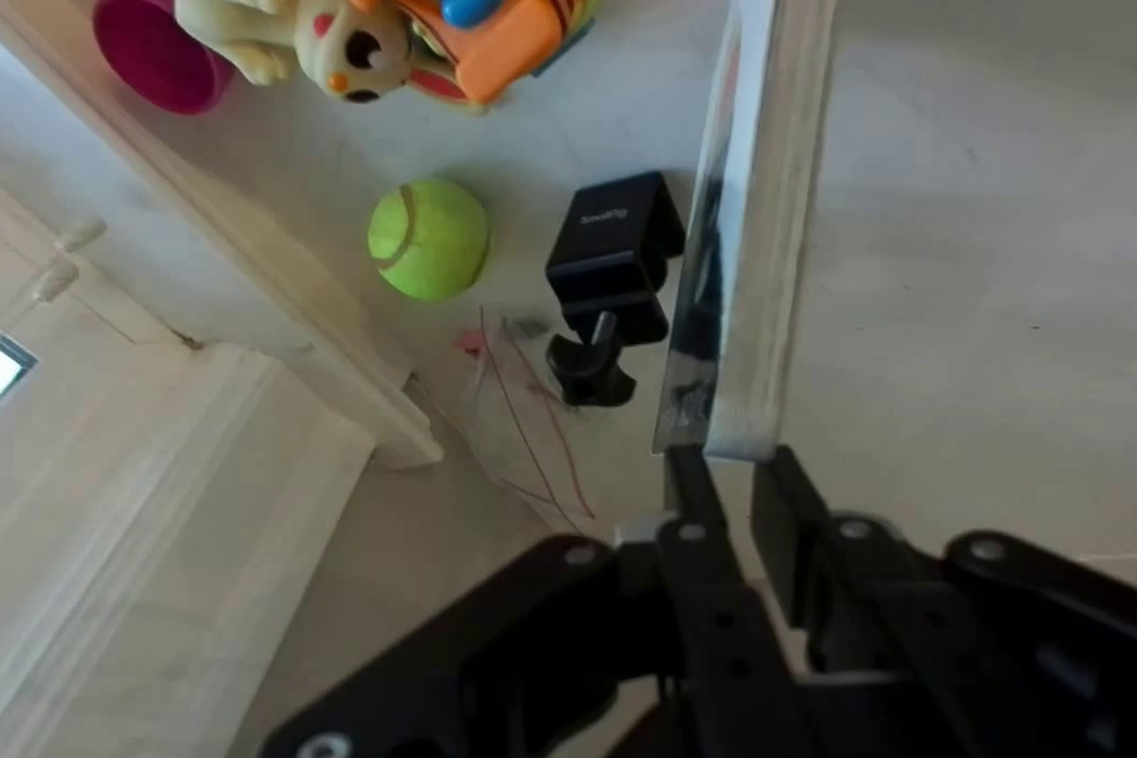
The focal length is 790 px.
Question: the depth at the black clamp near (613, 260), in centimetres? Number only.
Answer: 36.7

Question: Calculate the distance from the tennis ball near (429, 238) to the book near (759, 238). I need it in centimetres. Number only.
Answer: 28.5

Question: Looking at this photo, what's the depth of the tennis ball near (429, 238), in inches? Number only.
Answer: 16.0

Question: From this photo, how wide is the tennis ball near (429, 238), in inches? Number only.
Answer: 2.5

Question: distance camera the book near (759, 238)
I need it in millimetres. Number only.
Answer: 149

